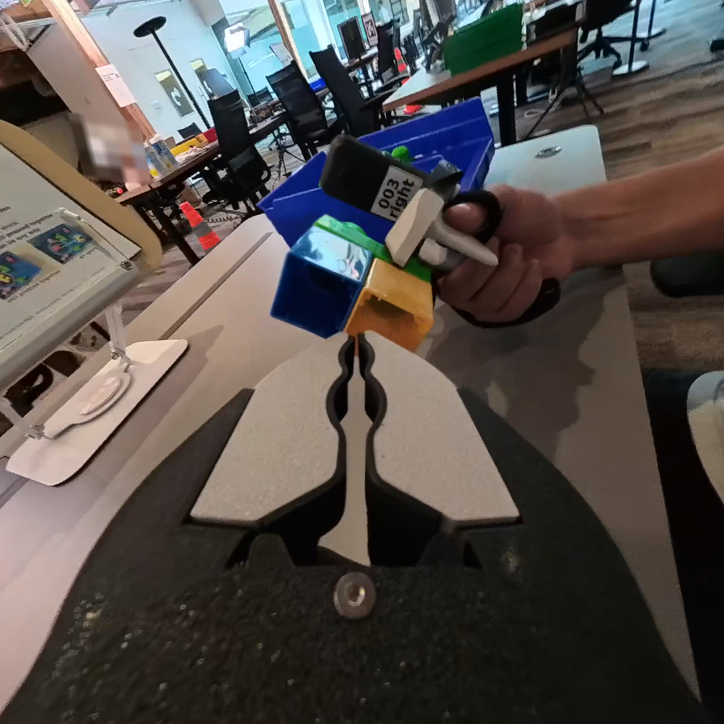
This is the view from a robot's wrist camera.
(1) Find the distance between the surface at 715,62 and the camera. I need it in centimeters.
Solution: The surface at 715,62 sits about 229.2 centimeters away.
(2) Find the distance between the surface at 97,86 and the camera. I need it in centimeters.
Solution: The surface at 97,86 sits about 466.1 centimeters away.
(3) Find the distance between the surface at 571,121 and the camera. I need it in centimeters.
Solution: The surface at 571,121 sits about 242.5 centimeters away.
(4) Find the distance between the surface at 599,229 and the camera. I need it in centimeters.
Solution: The surface at 599,229 sits about 25.1 centimeters away.
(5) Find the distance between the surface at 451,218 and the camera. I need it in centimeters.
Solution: The surface at 451,218 sits about 19.2 centimeters away.
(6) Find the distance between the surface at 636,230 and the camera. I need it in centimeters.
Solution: The surface at 636,230 sits about 24.7 centimeters away.
